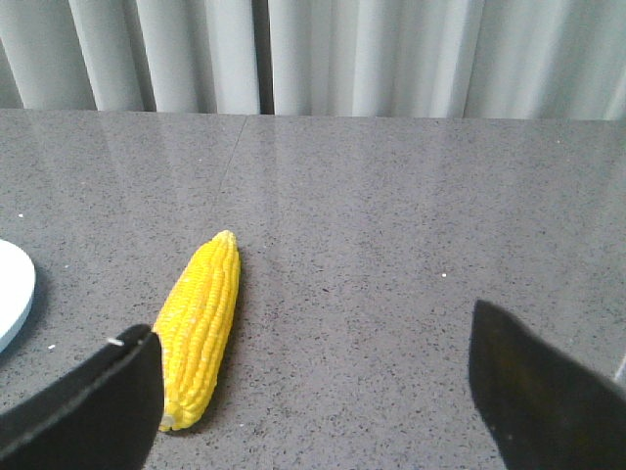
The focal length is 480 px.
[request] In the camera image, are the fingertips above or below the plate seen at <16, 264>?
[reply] Below.
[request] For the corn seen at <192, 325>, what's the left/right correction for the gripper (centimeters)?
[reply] Left 8.2 cm.
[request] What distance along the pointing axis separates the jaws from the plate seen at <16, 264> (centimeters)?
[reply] 27.3 cm.
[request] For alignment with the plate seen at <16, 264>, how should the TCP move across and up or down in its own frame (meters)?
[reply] Left 0.253 m and down 0.106 m.
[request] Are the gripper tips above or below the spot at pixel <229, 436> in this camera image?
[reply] Above.
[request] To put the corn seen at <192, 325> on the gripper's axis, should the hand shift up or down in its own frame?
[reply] Down.
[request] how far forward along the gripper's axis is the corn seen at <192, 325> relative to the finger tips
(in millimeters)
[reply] 175 mm.
